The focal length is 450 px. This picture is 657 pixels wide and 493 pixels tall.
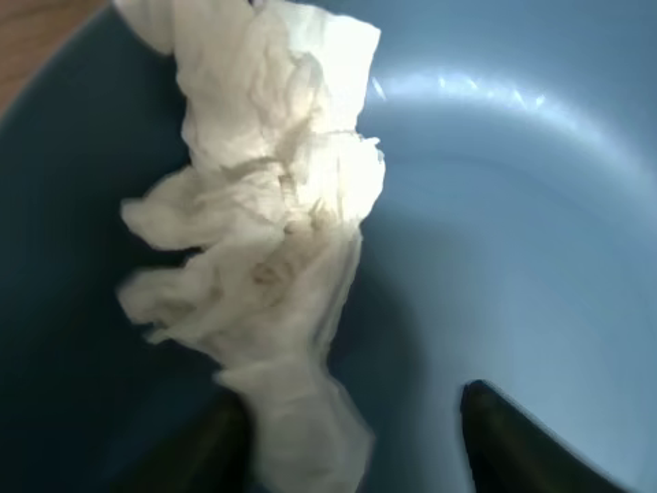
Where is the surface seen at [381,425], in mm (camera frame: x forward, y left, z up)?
(114, -14, -46)

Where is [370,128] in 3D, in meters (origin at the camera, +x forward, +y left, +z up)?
(0.125, -0.012, 0.033)

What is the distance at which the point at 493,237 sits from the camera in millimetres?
125

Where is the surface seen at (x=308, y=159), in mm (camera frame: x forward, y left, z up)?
(98, 4, 19)

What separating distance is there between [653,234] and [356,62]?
0.10 m

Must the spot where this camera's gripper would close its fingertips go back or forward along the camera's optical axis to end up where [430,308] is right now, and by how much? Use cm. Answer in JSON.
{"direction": "forward", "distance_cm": 2.6}

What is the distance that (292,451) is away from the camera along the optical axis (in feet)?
0.28

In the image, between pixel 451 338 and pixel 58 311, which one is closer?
pixel 58 311

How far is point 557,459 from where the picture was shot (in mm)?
59

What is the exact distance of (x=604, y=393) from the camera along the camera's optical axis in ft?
0.38

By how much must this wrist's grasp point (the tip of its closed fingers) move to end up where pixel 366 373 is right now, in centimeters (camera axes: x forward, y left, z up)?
(2.2, -0.6, 0.0)

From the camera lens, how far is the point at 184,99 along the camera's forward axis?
97 millimetres

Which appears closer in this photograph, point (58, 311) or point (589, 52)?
point (58, 311)

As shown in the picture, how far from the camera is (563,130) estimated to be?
12.2cm

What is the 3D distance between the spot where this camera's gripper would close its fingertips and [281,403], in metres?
0.02

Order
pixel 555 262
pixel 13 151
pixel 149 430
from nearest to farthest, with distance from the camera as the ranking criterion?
pixel 13 151 < pixel 149 430 < pixel 555 262

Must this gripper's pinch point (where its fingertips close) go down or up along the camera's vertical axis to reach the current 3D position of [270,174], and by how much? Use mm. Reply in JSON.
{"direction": "up", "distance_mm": 49}

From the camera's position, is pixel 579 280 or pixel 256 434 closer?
pixel 256 434

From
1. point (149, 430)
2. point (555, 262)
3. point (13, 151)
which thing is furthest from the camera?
point (555, 262)

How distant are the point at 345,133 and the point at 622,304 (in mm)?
91

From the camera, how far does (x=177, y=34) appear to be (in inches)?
3.46

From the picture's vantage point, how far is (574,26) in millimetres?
108

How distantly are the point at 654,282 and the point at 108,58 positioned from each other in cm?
14.5

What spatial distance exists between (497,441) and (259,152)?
2.84 inches

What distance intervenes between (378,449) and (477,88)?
10.1 centimetres

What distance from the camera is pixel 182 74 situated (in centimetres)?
9.2

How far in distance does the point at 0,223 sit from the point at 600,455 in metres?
0.15
